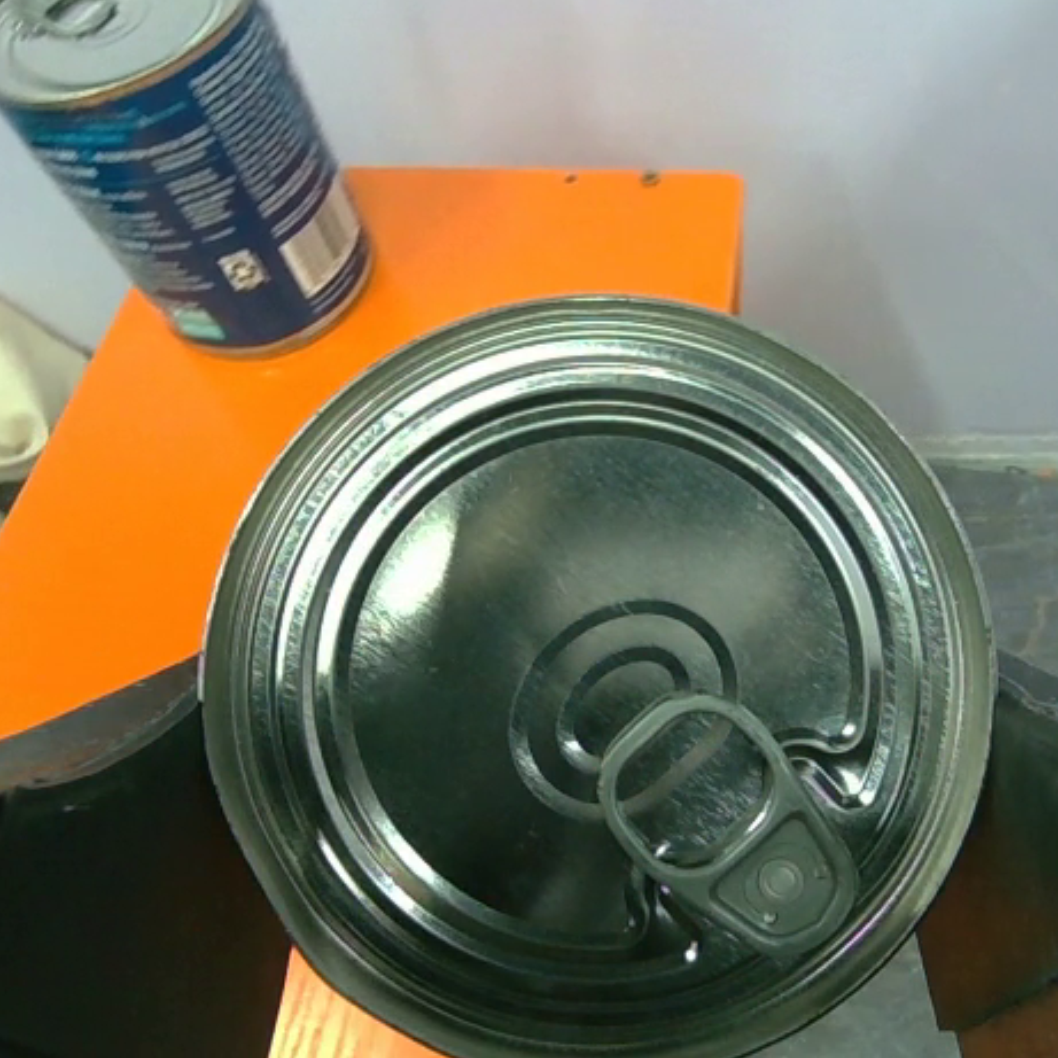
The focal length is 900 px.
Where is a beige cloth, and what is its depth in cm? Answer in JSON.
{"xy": [1, 377], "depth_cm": 71.8}
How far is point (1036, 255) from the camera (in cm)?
51.0
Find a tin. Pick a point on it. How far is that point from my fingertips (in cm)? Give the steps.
Where the fingertips would meet: at (604, 613), depth ≈ 14.9 cm
Tin: at (143, 79), depth ≈ 23.5 cm
Ahead = object depth - fingertip depth = 23.5 - 14.9 = 8.6 cm
Right of the fingertips ≈ -12.3 cm
Down from the fingertips ≈ -13.1 cm
Distance = √(ahead² + right² + down²) = √(8.6² + (-12.3)² + (-13.1)²) = 19.9 cm
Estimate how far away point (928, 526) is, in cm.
9.7
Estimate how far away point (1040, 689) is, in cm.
10.0
